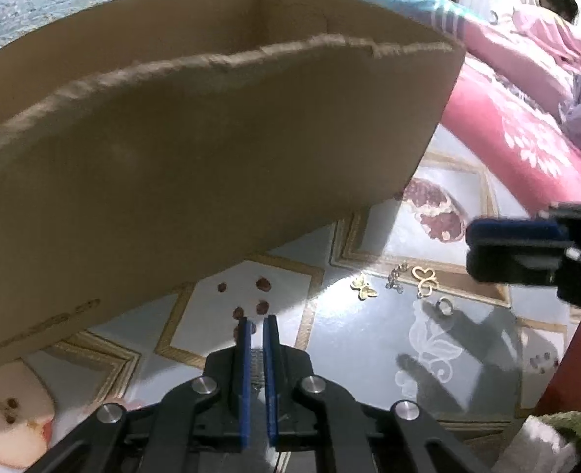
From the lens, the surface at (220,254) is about 5 inches away.
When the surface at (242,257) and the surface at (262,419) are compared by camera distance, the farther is the surface at (242,257).
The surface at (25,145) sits 2 inches from the camera.
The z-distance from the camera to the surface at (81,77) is 7 inches.
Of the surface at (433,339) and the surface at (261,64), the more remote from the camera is the surface at (433,339).
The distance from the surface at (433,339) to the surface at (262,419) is 4 inches.
